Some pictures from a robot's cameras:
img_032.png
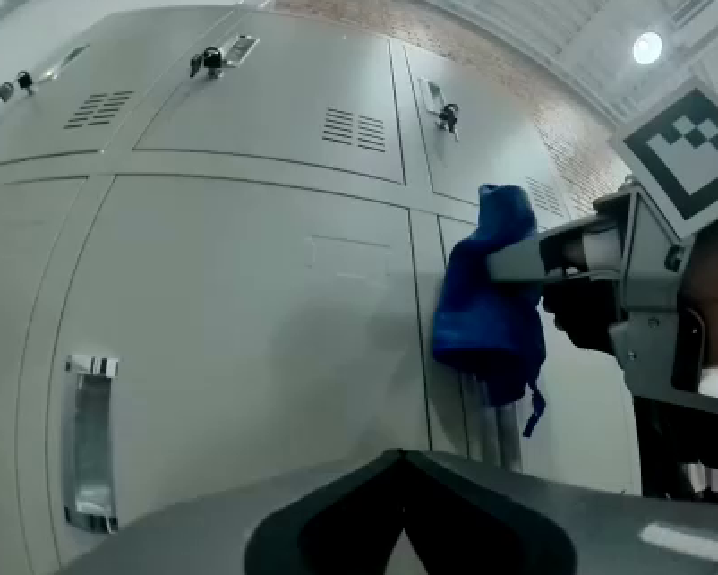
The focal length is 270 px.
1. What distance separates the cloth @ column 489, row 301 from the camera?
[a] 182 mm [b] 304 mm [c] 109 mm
a
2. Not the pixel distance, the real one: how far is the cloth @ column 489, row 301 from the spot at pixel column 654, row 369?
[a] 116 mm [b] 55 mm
a
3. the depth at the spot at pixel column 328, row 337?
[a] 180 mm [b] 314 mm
a
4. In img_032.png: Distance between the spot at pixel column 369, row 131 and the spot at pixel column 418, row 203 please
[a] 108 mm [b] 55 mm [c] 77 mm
a
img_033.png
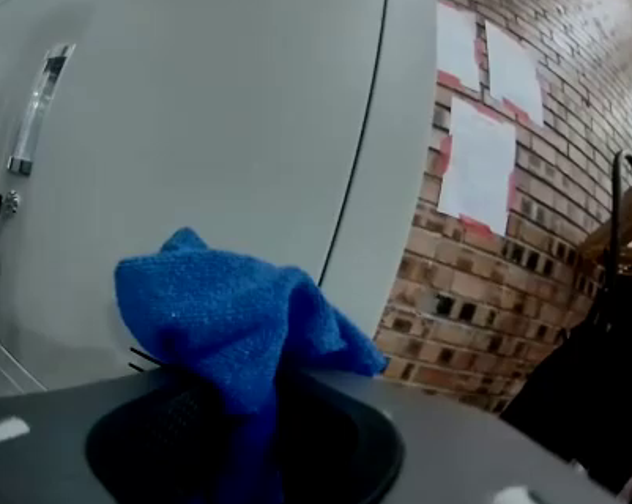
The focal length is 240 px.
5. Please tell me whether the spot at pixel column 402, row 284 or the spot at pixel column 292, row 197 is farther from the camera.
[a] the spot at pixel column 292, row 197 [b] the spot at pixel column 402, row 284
b
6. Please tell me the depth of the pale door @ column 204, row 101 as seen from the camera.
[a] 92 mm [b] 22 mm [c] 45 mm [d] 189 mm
a
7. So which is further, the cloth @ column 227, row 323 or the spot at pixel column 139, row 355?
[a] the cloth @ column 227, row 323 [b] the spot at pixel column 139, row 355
b
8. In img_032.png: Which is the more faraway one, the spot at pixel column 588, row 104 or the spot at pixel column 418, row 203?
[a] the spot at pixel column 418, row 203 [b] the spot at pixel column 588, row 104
b
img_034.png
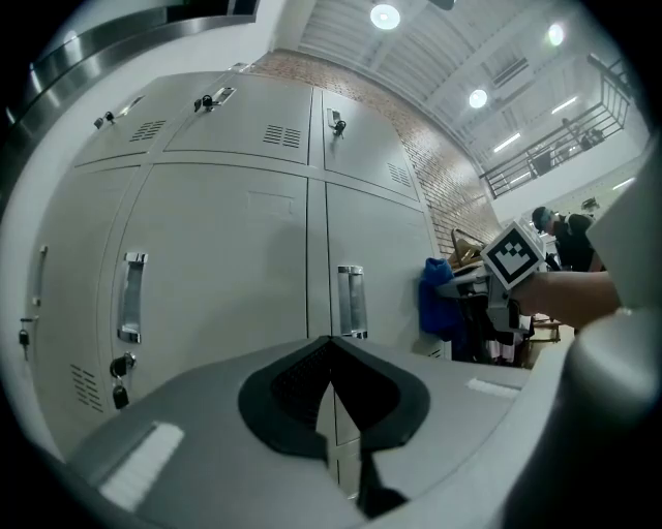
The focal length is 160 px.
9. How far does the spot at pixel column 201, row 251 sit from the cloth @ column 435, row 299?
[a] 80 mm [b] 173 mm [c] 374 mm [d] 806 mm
c
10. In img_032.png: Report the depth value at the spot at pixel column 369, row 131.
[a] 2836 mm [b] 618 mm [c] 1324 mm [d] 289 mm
d
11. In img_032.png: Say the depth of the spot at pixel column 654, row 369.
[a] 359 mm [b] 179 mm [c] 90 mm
c
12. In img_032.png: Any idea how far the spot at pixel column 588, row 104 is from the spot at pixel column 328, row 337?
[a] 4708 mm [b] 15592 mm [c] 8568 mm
a
